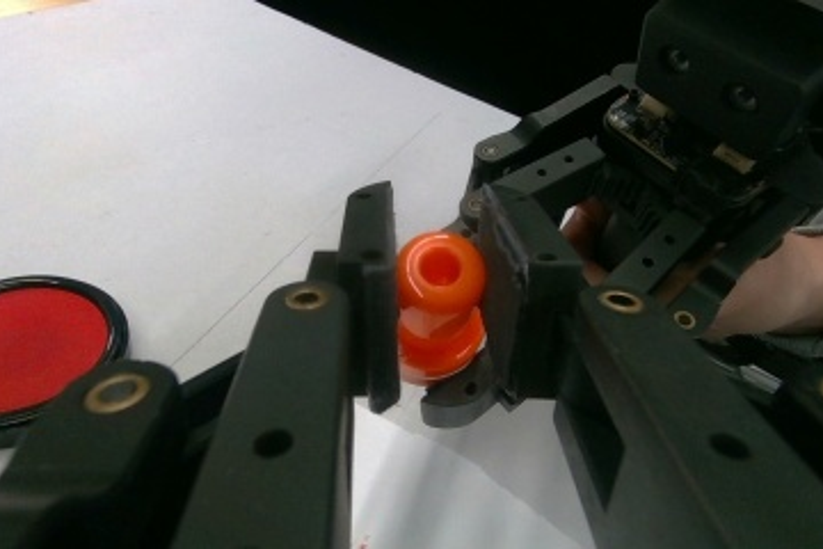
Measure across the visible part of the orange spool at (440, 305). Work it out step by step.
Real size ≈ 3.1 cm
Edges: (440, 232), (440, 378)
Apparent size = 378 - 232 = 146 px
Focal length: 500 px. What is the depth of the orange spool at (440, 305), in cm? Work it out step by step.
Distance from the camera = focal length · real size / apparent size = 500 · 3.1 / 146 = 10.6 cm
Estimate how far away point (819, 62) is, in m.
0.101
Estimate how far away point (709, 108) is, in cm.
12.4
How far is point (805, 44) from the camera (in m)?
0.103
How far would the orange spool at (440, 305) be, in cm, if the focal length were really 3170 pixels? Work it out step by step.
Distance from the camera = focal length · real size / apparent size = 3170 · 3.1 / 146 = 67.3 cm
